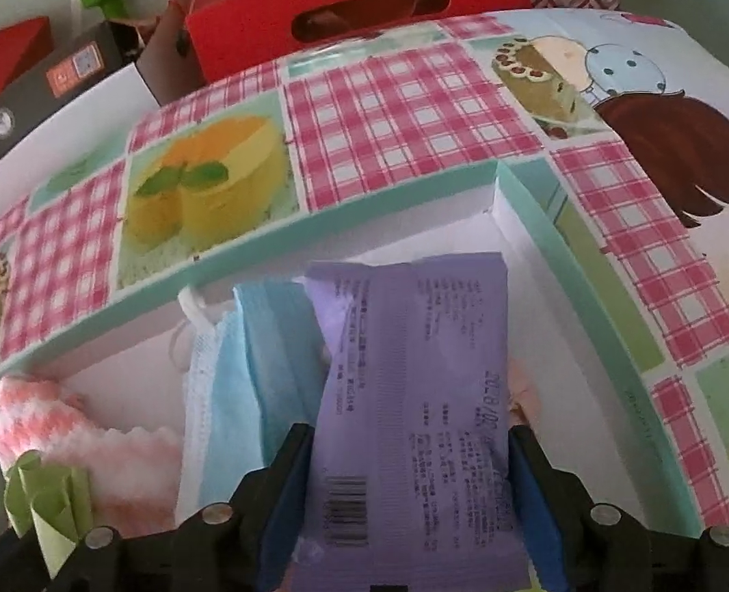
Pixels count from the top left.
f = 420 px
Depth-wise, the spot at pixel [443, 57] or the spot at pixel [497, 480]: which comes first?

The spot at pixel [497, 480].

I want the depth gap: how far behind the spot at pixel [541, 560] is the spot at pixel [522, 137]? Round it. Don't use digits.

Twelve centimetres.

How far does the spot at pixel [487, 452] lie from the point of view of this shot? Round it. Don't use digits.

Ten centimetres.

